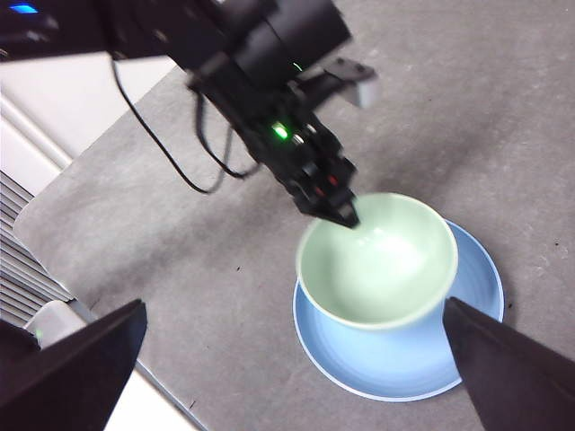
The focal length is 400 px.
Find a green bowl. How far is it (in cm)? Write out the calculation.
Position in the image: (378, 274)
Opposite edges: (311, 301), (446, 225)
Size in the image = √((446 - 311)² + (301 - 225)²) = 155 px
Physical size ≈ 13.4 cm
Distance from the camera = focal length × physical size / size in the image = 400 × 13.4 / 155 = 34.6 cm
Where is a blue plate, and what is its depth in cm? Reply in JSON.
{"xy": [404, 364], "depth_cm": 37.6}
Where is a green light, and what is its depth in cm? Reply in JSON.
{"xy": [278, 127], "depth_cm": 30.2}
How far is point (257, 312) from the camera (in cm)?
45.9
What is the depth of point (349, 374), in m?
0.381
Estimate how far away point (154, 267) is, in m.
0.552
